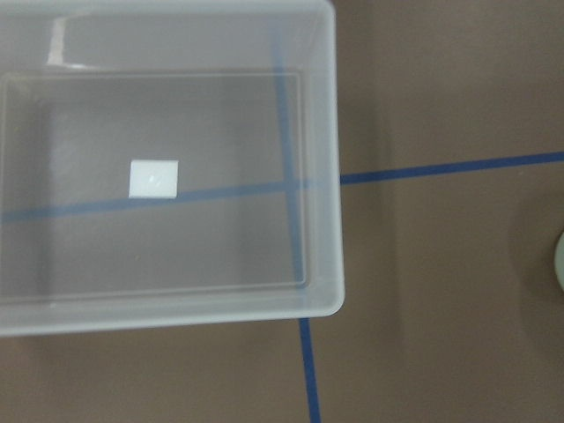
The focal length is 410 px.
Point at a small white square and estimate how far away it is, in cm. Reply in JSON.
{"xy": [152, 178], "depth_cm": 40.2}
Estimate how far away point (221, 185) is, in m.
0.405
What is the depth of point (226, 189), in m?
0.404
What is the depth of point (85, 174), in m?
0.399
